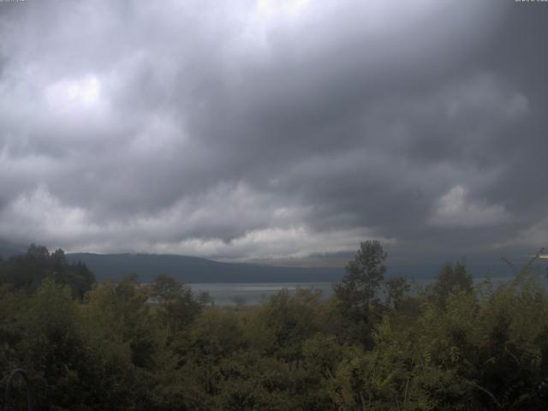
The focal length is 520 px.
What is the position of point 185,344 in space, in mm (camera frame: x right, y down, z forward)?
(-3693, 5798, 21562)

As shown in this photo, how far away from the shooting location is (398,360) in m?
9.77

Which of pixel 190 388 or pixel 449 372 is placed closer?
pixel 449 372

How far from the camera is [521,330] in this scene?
924cm

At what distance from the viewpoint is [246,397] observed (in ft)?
34.5

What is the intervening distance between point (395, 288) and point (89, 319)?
17.5 m

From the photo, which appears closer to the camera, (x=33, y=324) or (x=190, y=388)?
(x=33, y=324)

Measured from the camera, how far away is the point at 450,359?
31.2 ft

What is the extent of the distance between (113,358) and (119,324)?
6380 mm

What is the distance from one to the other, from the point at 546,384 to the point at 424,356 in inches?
78.1

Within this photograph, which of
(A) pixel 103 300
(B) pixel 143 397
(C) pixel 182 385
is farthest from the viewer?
(A) pixel 103 300

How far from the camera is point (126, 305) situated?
1975 cm

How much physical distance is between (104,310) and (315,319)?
10.5 metres

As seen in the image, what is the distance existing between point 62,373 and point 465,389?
723 centimetres

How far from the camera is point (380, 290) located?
95.9 ft

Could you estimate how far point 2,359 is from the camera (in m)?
8.76

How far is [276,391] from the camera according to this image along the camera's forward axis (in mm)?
10812

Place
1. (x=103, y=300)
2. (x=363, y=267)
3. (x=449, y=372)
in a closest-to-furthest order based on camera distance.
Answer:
1. (x=449, y=372)
2. (x=103, y=300)
3. (x=363, y=267)

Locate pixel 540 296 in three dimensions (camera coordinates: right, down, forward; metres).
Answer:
(5.28, 1.81, 10.25)

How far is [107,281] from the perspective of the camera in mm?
32312

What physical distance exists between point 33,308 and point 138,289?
30.3 meters

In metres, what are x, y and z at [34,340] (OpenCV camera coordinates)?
(-4.44, 2.50, 9.61)

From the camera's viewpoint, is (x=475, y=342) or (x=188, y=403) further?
(x=188, y=403)
